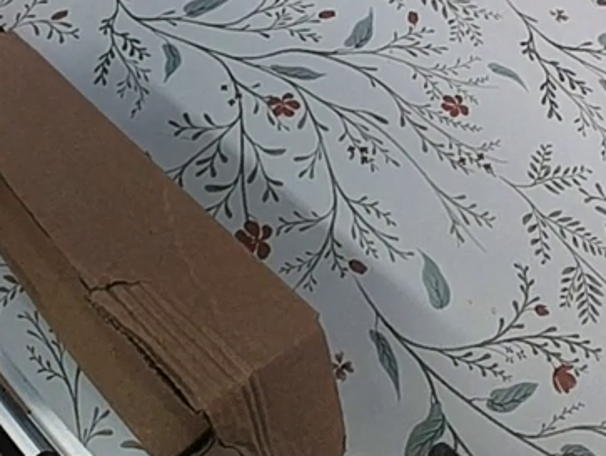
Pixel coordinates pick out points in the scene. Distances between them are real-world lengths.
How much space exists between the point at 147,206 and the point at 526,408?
0.587 feet

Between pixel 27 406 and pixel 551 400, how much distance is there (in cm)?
24.1

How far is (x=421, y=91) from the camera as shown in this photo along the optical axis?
286 mm

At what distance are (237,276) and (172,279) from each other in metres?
0.016

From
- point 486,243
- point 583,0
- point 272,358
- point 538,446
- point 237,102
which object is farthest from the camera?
point 583,0

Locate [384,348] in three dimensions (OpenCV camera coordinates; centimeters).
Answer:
(3.5, 5.1, 23.8)

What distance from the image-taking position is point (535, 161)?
0.268 m

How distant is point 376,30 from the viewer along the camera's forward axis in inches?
11.90

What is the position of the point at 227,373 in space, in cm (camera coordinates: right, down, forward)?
(-1.6, 3.2, 12.2)

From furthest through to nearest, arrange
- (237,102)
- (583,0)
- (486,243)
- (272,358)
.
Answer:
1. (583,0)
2. (237,102)
3. (486,243)
4. (272,358)

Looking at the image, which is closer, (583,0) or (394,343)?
(394,343)

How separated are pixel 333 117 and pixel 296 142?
2.3 cm

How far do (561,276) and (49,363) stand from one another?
9.40 inches

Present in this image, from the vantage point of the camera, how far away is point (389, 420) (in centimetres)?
22.7

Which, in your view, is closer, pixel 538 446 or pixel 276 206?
pixel 538 446

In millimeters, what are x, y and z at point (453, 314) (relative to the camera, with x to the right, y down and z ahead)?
(66, 38, 243)

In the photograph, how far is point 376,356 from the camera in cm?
23.7

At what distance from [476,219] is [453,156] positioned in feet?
0.113

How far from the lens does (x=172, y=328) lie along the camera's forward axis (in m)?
0.127

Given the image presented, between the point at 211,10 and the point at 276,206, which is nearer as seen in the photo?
the point at 276,206

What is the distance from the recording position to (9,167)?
143mm

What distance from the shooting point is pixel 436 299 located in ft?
0.805

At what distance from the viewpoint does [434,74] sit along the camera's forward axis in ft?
0.950
